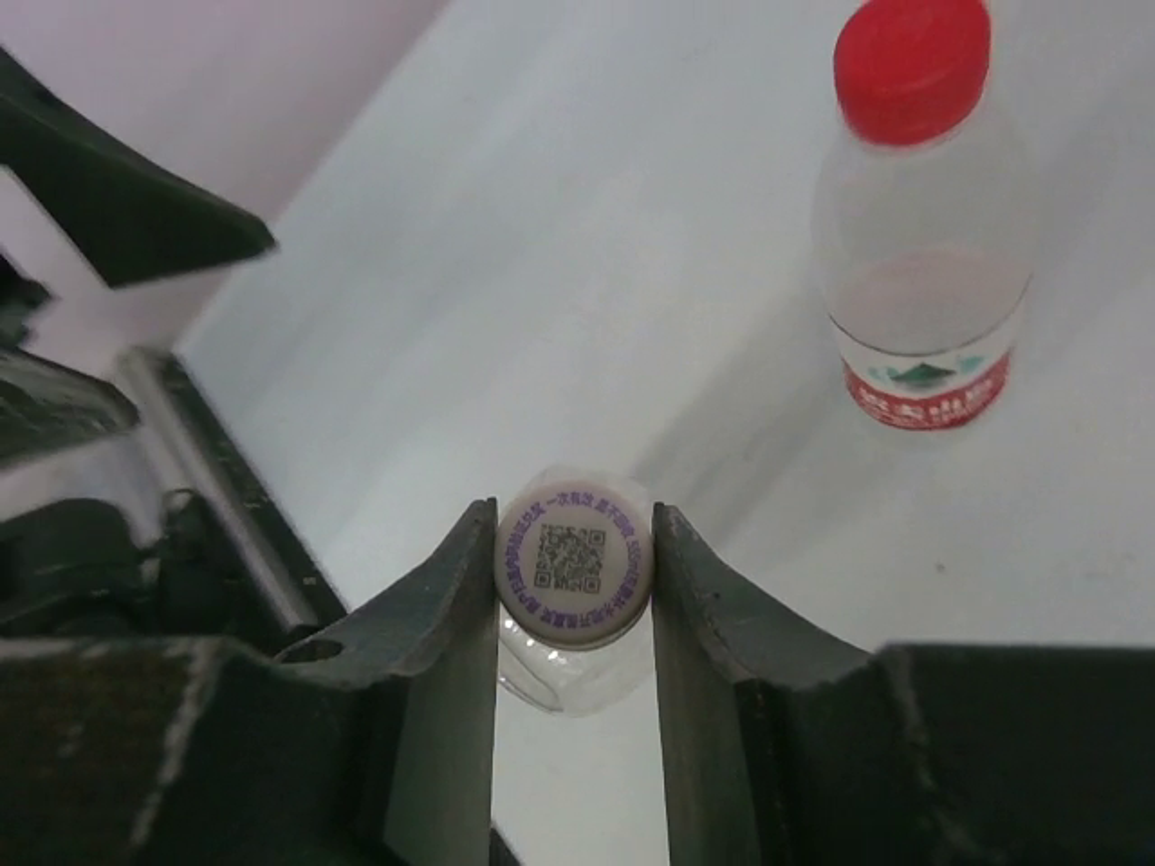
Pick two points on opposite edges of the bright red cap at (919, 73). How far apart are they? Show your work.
Physical size ~ 3.1 cm
Edges: (834, 73), (986, 73)
Size in pixels = 986 - 834 = 152 px
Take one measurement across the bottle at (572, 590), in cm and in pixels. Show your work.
Physical size ~ 2.6 cm
Edges: (497, 590), (650, 590)
Size in pixels = 650 - 497 = 153 px
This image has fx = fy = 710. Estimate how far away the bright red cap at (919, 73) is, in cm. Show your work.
Depth = focal length * physical size / size in pixels = 710 * 3.1 / 152 = 14.5 cm
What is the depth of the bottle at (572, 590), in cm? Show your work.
Depth = focal length * physical size / size in pixels = 710 * 2.6 / 153 = 12.1 cm
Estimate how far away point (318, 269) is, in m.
0.577
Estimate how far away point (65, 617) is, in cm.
37.1
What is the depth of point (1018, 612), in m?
0.301
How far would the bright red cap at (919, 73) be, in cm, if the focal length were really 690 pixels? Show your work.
Depth = focal length * physical size / size in pixels = 690 * 3.1 / 152 = 14.1 cm
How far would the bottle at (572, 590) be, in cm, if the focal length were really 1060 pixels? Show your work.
Depth = focal length * physical size / size in pixels = 1060 * 2.6 / 153 = 18.0 cm
